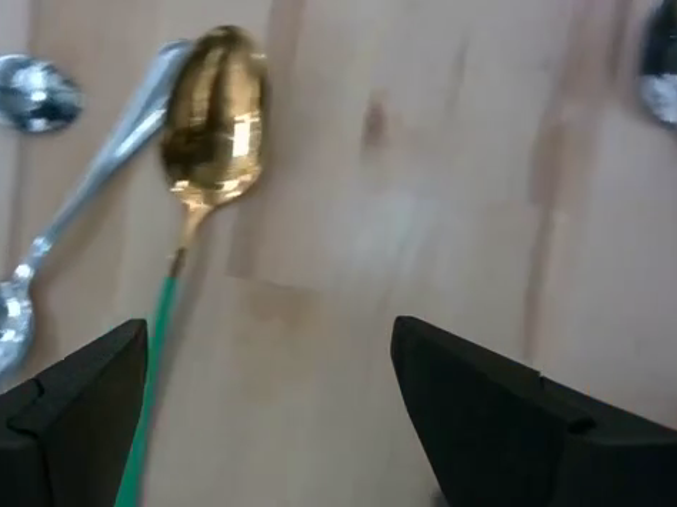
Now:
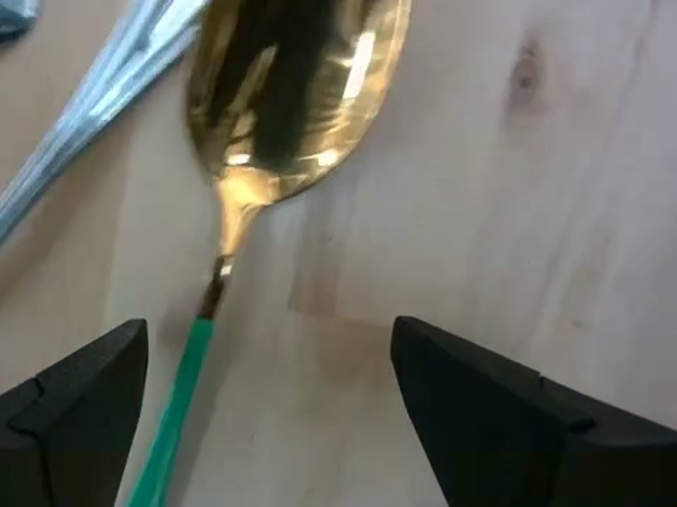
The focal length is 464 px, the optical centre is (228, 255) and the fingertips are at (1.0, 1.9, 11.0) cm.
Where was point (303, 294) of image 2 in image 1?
[236, 264]
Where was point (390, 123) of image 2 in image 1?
[287, 157]
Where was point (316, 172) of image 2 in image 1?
[239, 186]
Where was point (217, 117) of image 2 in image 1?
[178, 156]
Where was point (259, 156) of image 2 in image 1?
[203, 178]
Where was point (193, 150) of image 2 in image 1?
[166, 176]
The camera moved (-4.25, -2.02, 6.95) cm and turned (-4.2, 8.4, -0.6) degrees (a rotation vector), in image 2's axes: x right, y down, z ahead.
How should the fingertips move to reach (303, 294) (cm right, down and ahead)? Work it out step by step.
In image 1: (236, 264)
Lens distortion: small
Corrected for the turn = (236, 264) rotated by (4.2, -8.4, 0.6) degrees = (168, 230)
Shift in x = 168 - 303 = -135 px
Pixels from centre = 168 - 228 = -60 px
Depth = (focal length * move right - pixels from centre * move ahead) / shift = (464 * (-4.25) - (-60) * 6.95) / (-135) = (-1972 - (-417)) / (-135) = -1555 / (-135) = 11.5 cm
Right of the camera = (x - centre x) * depth / focal length = (303 - 228) * 11.5 / 464 = 1.9 cm
Down from the camera = (y - centre y) * depth / focal length = (294 - 255) * 11.5 / 464 = 1.0 cm
Offset = (right, down, depth) - fingertips = (1.9, 1.0, 11.5) - (1.0, 1.9, 11.0) = (0.9, -0.9, 0.5) cm
Between the fingers? maybe
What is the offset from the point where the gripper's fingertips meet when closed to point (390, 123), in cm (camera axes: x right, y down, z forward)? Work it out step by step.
In image 1: (287, 157)
Lens distortion: small
Corrected for the turn = (287, 157) rotated by (4.2, -8.4, 0.6) degrees = (220, 122)
Shift in x = 220 - 390 = -170 px
Pixels from centre = 220 - 228 = -8 px
Depth = (focal length * move right - pixels from centre * move ahead) / shift = (464 * (-4.25) - (-8) * 6.95) / (-170) = (-1972 - (-55.6)) / (-170) = -1916.4 / (-170) = 11.3 cm
Right of the camera = (x - centre x) * depth / focal length = (390 - 228) * 11.3 / 464 = 3.9 cm
Down from the camera = (y - centre y) * depth / focal length = (123 - 255) * 11.3 / 464 = -3.2 cm
Offset = (right, down, depth) - fingertips = (3.9, -3.2, 11.3) - (1.0, 1.9, 11.0) = (2.9, -5.1, 0.3) cm
Between the fingers? no
